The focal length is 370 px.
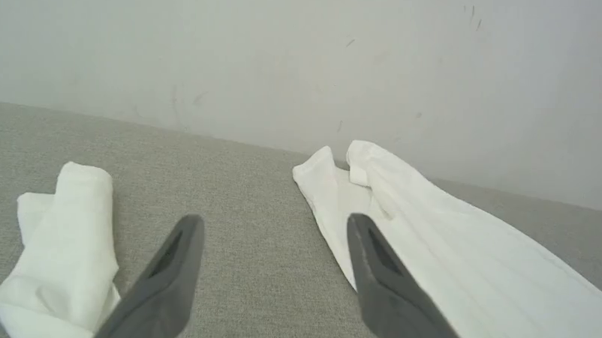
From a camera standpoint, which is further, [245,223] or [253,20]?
[253,20]

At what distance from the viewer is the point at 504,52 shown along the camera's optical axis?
1.898 feet

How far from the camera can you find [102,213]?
0.795ft

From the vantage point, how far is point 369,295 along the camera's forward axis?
3.26 inches

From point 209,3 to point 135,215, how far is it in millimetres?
337

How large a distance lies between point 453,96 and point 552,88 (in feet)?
0.571

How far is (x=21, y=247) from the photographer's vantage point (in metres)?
0.222

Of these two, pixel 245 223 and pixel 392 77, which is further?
pixel 392 77

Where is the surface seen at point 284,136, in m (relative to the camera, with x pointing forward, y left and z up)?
(0.612, 0.029, 0.053)

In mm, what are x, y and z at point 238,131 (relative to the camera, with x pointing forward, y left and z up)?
(598, 102, 60)

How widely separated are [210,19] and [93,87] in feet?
0.661

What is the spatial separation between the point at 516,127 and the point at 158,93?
0.603m

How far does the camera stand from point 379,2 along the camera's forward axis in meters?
0.516

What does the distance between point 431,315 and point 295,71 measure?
51.6 cm

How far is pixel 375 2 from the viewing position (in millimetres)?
516

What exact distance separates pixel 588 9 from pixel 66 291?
2.406 feet

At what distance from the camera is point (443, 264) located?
0.306 metres

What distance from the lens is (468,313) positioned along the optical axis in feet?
0.880

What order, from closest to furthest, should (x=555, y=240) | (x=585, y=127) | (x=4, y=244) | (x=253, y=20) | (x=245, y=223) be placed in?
(x=4, y=244), (x=245, y=223), (x=555, y=240), (x=253, y=20), (x=585, y=127)

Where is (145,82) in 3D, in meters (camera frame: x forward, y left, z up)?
(0.538, 0.228, 0.127)

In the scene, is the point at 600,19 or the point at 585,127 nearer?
the point at 600,19

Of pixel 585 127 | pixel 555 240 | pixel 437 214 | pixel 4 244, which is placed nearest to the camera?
pixel 4 244

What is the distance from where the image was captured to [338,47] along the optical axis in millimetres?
545
